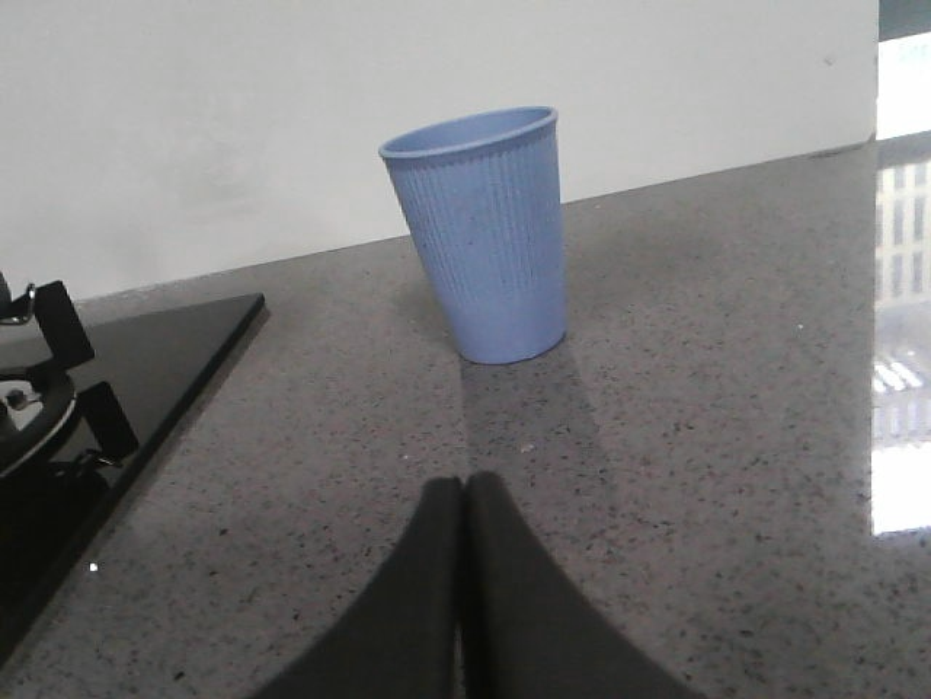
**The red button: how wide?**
The camera can't see the red button from here.

**Find the light-blue ribbed cup and give the pixel.**
(483, 235)

